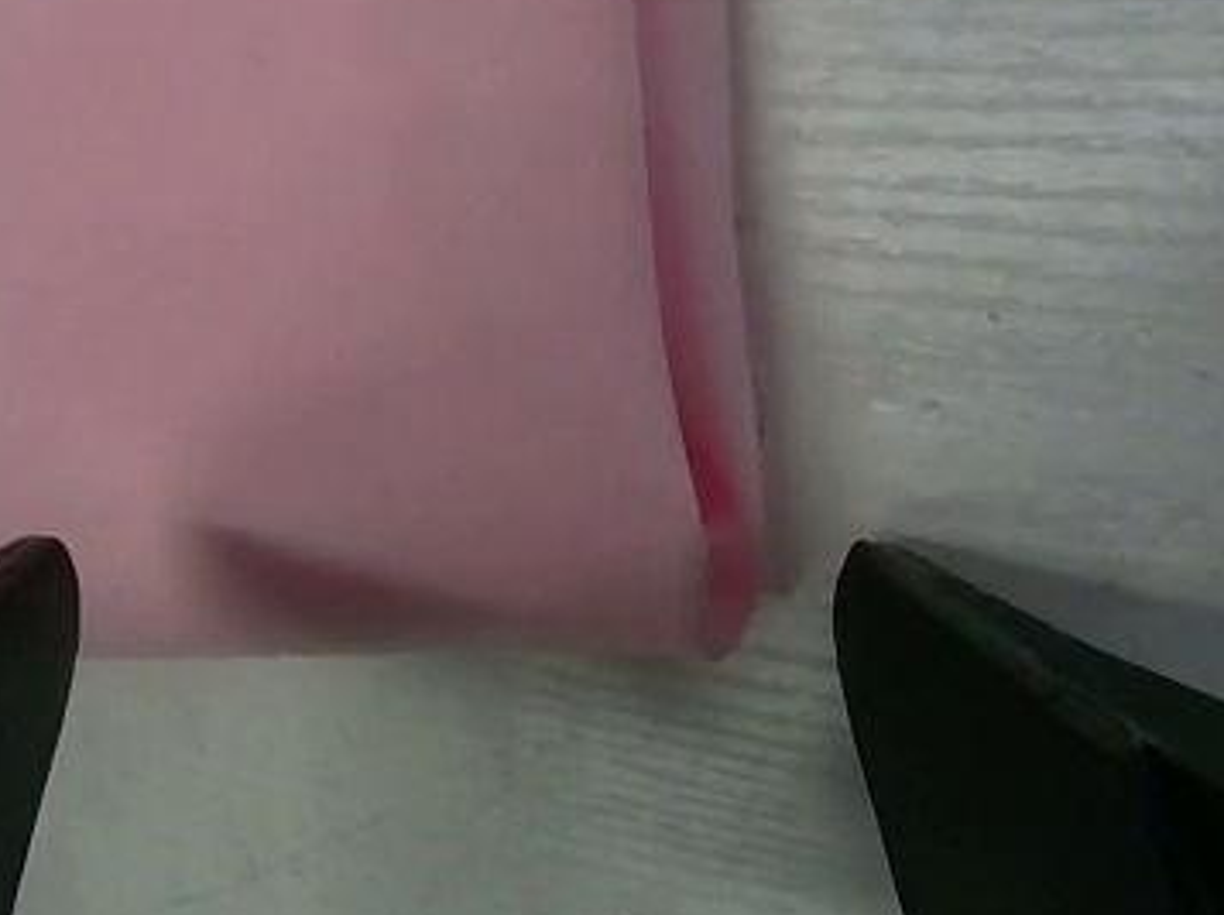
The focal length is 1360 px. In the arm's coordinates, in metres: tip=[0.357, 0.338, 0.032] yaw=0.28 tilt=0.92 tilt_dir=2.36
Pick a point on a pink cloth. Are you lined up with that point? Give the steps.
Pink cloth: at (111, 53)
Where the gripper would land if lowered vertically: (509, 526)
Error right in the image ≈ -0.066 m
Error up in the image ≈ 0.061 m
Image right, in the arm's axes = (cos(yaw), sin(yaw)) = (cos(0.28), sin(0.28)) = (0.961, 0.276)
Image up, in the arm's axes = (-sin(yaw), cos(yaw)) = (-0.276, 0.961)
Move = error right * image right + error up * image up = -0.066 * (0.961, 0.276) + 0.061 * (-0.276, 0.961) = (-0.080, 0.040) m
New position = tip + move = (0.357, 0.338) + (-0.080, 0.040) = (0.277, 0.378) m
Length of the move = sqrt((-0.080)^2 + 0.040^2) = 0.089 m
Lined up (within 0.02 m)? 0.089 >= 0.02, so no
